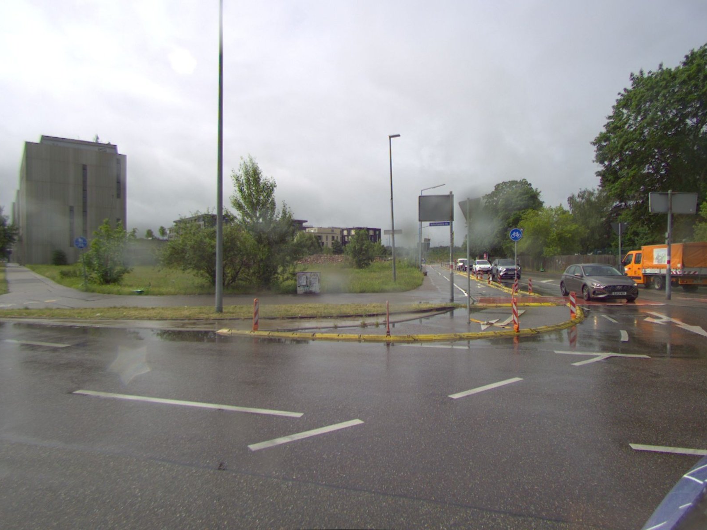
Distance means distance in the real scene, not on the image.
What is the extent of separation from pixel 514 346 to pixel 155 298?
17320 mm

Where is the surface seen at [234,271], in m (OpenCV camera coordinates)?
(-5.90, 0.30, 21.63)

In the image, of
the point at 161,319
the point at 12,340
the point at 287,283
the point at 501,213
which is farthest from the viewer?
the point at 501,213

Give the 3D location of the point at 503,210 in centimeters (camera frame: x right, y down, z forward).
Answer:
(2329, -813, 6836)

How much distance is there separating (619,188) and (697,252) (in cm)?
2116

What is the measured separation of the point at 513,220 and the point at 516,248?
17.5ft

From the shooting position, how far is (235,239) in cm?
2108

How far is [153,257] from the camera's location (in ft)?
67.3

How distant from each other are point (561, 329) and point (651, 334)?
1734mm

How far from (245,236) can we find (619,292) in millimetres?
17139

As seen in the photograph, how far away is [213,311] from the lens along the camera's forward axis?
1310cm

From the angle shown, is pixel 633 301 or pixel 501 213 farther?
pixel 501 213

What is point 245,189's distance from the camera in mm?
20930

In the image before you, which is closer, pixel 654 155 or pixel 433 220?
pixel 433 220

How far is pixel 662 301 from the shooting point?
16.4 metres

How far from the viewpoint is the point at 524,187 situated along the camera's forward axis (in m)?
66.4

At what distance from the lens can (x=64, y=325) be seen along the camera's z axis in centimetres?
1081

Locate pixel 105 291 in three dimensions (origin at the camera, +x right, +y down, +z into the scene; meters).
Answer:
(-11.74, 1.21, 20.53)

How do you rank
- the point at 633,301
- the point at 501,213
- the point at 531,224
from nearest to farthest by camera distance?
the point at 633,301, the point at 531,224, the point at 501,213

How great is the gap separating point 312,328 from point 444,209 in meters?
10.4

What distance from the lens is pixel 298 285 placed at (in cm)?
2067

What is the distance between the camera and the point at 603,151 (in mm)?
45226

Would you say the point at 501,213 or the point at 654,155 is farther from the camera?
the point at 501,213
